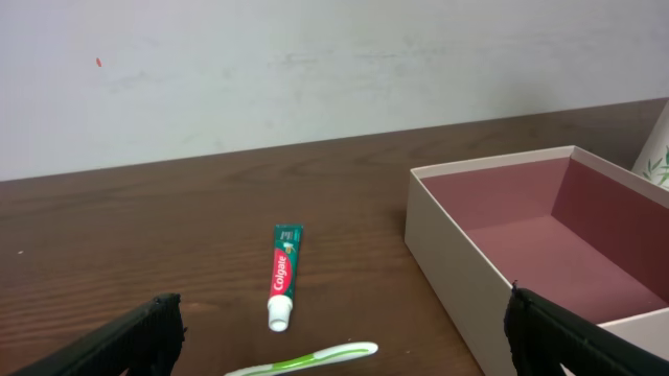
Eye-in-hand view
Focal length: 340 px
Q1. How much greater is the camera distance to the bare white wall at (314, 63) than to the spot at (628, 222)? Reply in plain English.
A1. By about 23.5 centimeters.

Q2. Any idea how far the bare white wall at (314, 63) is from the spot at (212, 330)? Reply in plain English.
A2. The distance is about 42.8 centimeters.

Q3. Could you check if the spot at (128, 329) is closer to the camera than 17 centimeters? Answer yes or no.
A3. Yes

Q4. Range to the spot at (212, 330)? Reply in plain English.
A4. Approximately 28.9 centimeters.

Q5. Tell me the distance between the spot at (119, 225) and the spot at (133, 307). Reply in plain English.
A5. Estimated: 15.5 centimeters.

Q6. The spot at (119, 225) — depth? Reply in plain English.
A6. Close to 42.6 centimeters.

Q7. does the spot at (133, 307) sit further than 80 centimeters away from the lens
Answer yes or no.
A7. No

